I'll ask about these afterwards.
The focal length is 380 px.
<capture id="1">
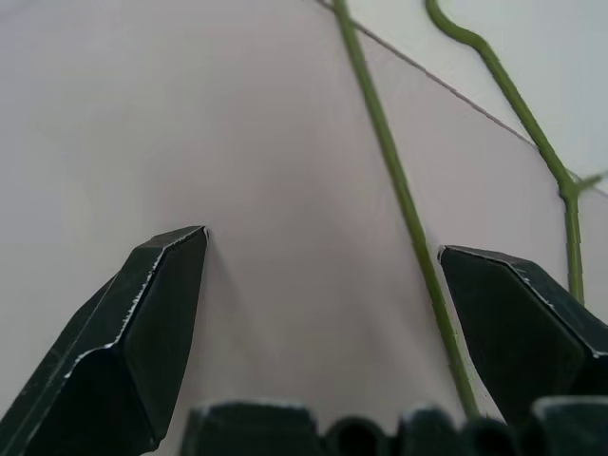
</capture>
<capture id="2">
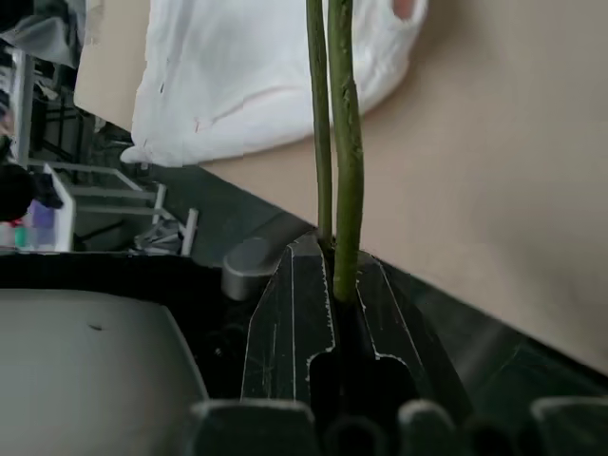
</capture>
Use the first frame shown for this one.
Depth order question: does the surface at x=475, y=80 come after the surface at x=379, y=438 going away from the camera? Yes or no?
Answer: Yes
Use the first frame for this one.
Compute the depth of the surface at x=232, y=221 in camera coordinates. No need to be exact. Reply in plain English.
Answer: The camera is 10 centimetres from the surface at x=232, y=221.
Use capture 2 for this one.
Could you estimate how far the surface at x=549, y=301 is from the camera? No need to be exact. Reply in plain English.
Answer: Depth: 14 centimetres.
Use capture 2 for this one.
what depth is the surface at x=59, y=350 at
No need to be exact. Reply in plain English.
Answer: Around 23 centimetres.
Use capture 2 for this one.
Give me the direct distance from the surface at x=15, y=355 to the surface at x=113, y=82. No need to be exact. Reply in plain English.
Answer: Approximately 38 centimetres.
